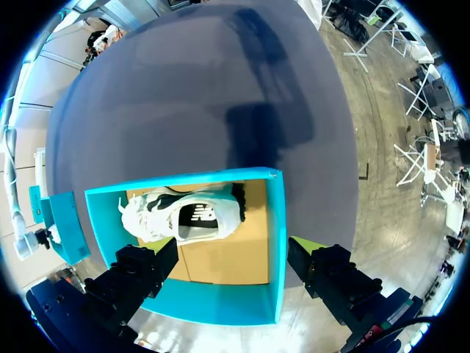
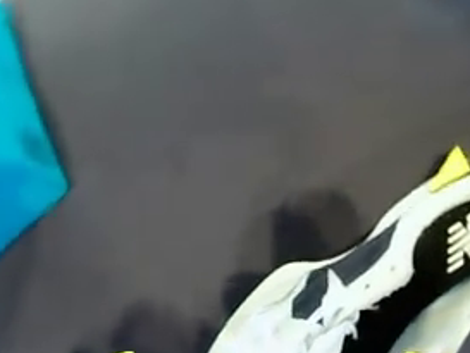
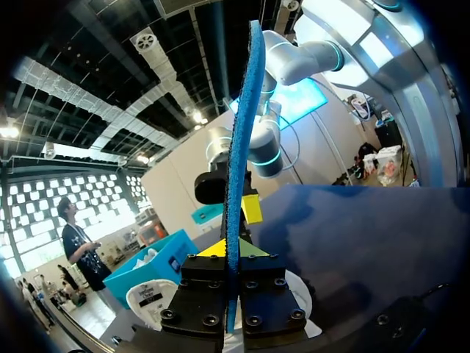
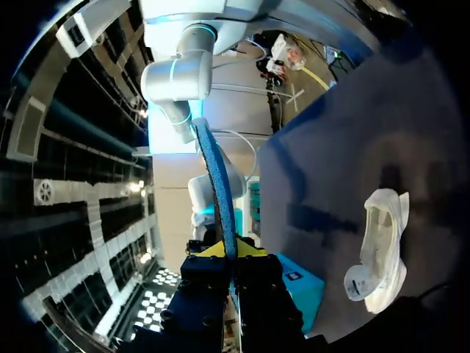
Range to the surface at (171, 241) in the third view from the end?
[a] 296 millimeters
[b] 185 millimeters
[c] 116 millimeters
[a] 296 millimeters
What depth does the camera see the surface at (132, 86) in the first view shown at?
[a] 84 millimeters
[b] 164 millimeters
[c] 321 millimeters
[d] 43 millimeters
[c] 321 millimeters
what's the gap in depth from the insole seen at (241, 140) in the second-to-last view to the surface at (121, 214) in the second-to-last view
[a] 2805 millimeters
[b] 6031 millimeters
[b] 6031 millimeters
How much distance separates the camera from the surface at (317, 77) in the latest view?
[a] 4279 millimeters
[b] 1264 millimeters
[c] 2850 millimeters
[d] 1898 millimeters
[b] 1264 millimeters
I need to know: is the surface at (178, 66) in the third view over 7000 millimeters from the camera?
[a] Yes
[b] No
[b] No
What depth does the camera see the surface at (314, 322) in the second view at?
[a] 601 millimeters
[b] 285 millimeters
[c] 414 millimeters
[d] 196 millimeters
[d] 196 millimeters
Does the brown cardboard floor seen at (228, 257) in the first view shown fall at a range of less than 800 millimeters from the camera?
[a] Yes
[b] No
[a] Yes
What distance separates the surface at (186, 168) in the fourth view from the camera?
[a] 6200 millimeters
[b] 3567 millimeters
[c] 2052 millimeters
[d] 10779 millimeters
[c] 2052 millimeters
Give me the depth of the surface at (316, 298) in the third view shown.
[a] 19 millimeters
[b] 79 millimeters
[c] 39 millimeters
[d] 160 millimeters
[d] 160 millimeters
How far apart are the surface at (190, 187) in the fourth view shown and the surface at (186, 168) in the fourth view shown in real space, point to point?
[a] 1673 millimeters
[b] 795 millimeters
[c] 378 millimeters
[a] 1673 millimeters
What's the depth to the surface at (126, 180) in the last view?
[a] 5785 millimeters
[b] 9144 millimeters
[a] 5785 millimeters
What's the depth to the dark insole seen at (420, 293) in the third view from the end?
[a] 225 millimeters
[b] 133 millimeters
[a] 225 millimeters
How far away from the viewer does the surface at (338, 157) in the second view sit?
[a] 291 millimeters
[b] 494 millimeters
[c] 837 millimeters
[a] 291 millimeters
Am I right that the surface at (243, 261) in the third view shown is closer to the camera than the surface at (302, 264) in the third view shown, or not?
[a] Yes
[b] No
[a] Yes
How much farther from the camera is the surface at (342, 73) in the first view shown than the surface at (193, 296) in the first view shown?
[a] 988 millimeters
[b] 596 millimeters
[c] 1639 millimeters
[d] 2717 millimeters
[b] 596 millimeters
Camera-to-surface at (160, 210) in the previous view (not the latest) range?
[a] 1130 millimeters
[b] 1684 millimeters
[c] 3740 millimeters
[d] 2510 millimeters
[d] 2510 millimeters
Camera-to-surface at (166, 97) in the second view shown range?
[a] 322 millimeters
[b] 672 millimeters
[a] 322 millimeters
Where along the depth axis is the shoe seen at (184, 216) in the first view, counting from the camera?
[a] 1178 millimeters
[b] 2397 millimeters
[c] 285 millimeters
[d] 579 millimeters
[c] 285 millimeters
